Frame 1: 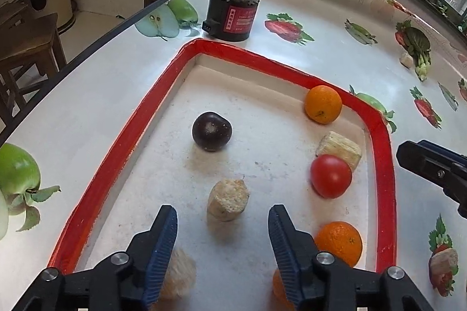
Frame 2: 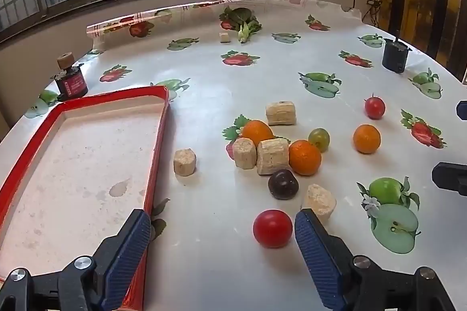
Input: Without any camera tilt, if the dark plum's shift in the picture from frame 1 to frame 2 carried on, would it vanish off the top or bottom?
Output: Bottom.
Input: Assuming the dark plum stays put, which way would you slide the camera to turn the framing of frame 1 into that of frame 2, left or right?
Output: Left.
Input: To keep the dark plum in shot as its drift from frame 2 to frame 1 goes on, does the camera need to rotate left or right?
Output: Left.
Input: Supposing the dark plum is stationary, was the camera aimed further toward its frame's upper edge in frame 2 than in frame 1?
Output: Yes.
